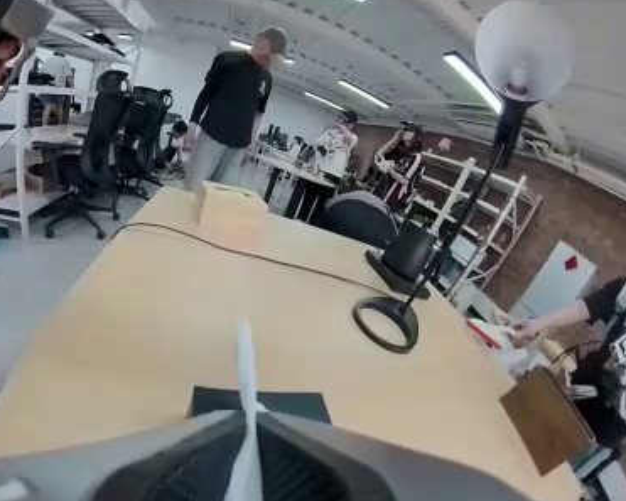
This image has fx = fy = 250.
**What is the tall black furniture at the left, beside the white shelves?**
Office chairs

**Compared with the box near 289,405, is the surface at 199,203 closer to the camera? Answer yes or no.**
no

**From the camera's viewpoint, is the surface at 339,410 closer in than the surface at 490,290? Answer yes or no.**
yes

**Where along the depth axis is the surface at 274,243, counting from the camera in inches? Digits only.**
25.3

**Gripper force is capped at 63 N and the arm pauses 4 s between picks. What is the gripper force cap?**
63 N

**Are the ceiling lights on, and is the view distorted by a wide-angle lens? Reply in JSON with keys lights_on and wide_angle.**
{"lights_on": true, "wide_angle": true}

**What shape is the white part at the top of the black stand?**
Round, like a globe

